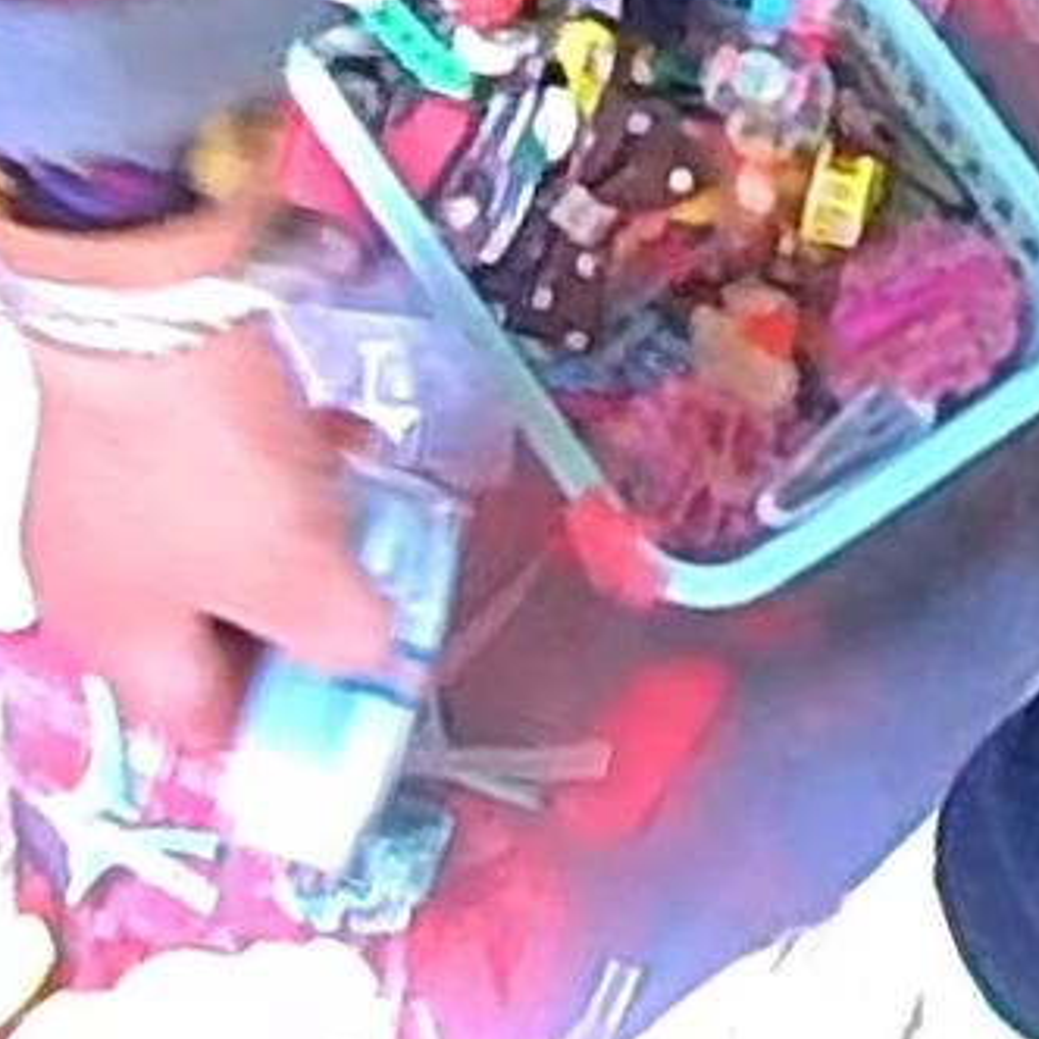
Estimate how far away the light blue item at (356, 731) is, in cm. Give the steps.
Edges: (413, 476), (281, 868)
Real span ≈ 8.4 cm
Span in pixels = √((413 − 281)² + (868 − 476)²) = 414 px
Focal length ≈ 2490 px
Depth = focal length × real span ÷ span in pixels = 2490 × 8.4 ÷ 414 = 50.5 cm
